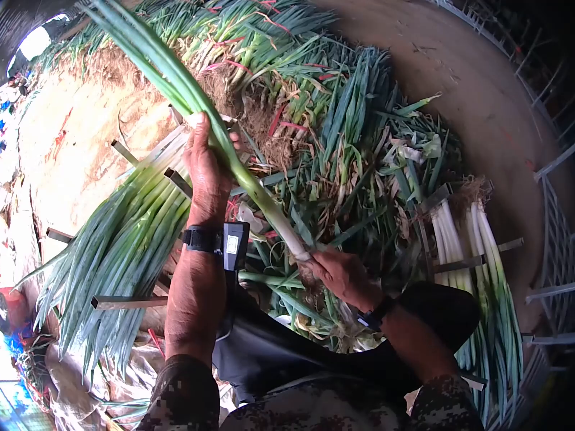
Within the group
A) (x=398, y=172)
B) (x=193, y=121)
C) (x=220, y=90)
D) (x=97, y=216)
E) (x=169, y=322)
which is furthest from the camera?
(x=220, y=90)

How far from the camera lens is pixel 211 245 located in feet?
0.985

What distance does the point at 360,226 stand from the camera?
80.9 cm

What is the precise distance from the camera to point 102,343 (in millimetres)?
410

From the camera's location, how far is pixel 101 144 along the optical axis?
3.339 feet

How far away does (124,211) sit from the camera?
56.7cm

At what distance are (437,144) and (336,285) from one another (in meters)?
0.803

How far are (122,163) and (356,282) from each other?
1.297 meters

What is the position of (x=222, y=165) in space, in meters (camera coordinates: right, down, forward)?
(-0.102, -0.080, 0.332)

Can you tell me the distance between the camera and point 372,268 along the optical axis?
31.61 inches

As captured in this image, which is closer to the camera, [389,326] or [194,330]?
[194,330]

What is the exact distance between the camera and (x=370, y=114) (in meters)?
0.849

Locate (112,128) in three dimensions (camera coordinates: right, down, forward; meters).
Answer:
(-1.178, -0.601, 1.062)

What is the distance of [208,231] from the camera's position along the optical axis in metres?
0.300

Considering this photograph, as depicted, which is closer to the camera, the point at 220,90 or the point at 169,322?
the point at 169,322

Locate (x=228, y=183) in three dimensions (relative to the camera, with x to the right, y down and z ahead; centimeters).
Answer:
(-9.1, -5.1, 33.5)

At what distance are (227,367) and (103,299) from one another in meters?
0.321

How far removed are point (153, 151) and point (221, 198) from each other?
0.525 meters

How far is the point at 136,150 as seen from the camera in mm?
1014

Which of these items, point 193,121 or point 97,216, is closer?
point 193,121

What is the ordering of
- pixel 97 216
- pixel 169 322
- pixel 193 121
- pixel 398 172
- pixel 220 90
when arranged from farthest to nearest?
pixel 220 90 > pixel 398 172 > pixel 97 216 > pixel 193 121 > pixel 169 322

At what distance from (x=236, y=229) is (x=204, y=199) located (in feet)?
0.216

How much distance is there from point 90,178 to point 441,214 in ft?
5.927
